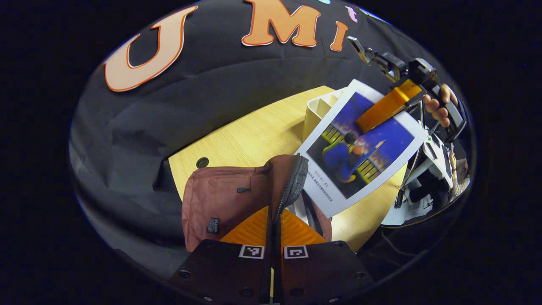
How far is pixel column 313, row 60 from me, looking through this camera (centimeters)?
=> Roughly 51.2 cm.
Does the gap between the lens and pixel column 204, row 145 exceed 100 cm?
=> no
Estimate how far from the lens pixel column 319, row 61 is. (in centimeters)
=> It's about 53.2 cm away.
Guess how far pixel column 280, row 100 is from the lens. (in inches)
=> The camera is 28.9 in from pixel column 280, row 100.
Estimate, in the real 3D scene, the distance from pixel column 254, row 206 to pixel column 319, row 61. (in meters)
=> About 0.822 m.
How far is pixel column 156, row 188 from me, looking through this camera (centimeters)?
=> Pixel column 156, row 188 sits about 37.1 cm away.
